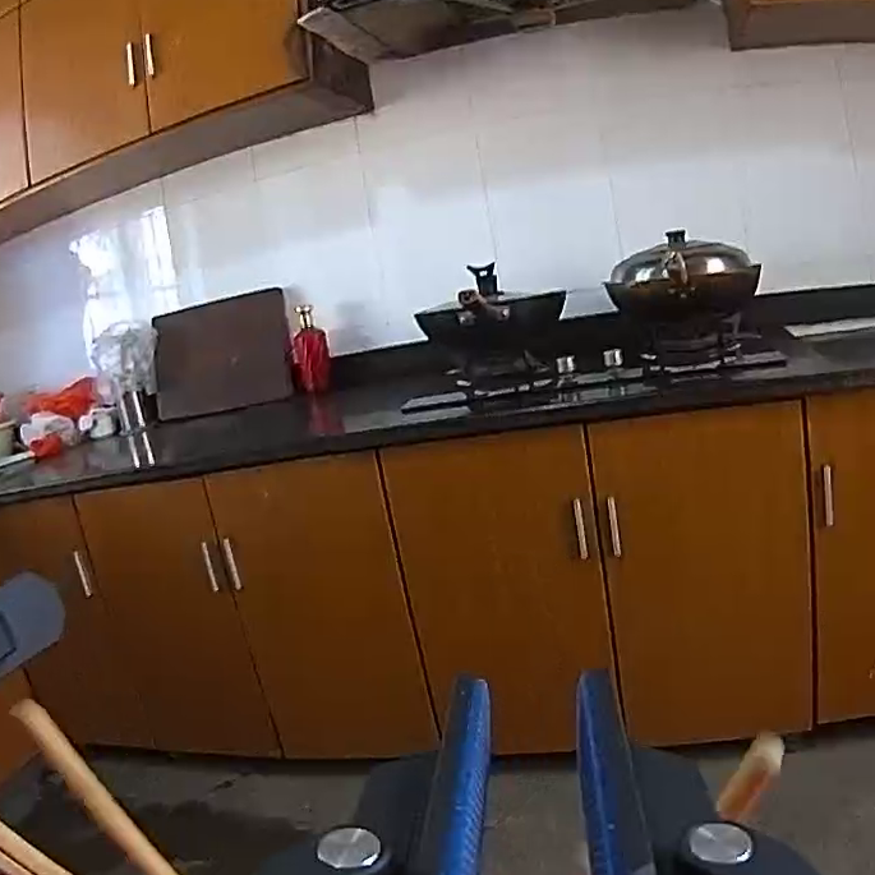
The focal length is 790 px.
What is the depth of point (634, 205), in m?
1.77
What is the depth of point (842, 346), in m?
1.45
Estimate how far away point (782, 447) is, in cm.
131.5
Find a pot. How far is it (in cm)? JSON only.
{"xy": [680, 280], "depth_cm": 143.7}
